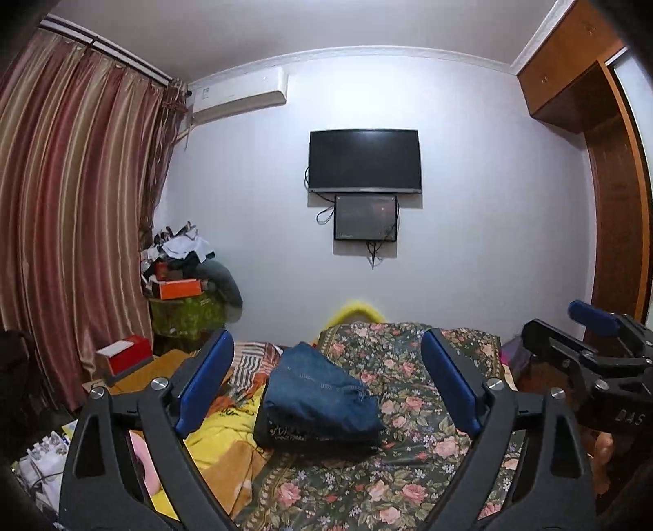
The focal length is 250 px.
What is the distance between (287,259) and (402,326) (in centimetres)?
100.9

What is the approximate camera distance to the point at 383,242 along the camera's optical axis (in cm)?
159.4

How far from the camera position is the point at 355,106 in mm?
1531

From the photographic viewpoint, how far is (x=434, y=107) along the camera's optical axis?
1.44 m

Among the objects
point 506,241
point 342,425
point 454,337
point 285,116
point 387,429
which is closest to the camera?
point 342,425

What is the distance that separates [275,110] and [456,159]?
1376 millimetres

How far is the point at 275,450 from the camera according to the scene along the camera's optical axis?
0.47m

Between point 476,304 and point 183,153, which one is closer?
point 476,304

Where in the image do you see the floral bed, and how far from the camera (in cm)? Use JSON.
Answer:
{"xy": [408, 470], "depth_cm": 33.4}

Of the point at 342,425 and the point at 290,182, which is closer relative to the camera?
the point at 342,425

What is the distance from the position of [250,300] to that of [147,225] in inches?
42.28

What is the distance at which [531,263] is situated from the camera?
141.0 centimetres

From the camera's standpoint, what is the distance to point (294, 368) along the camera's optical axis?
0.52m

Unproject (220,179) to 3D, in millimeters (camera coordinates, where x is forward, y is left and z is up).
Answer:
(1748, 833, 652)

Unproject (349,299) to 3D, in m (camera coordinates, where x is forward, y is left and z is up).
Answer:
(1.665, -0.146, -0.236)

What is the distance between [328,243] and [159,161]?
1586 mm

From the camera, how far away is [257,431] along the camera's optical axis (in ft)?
1.55

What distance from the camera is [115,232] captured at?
4.069ft
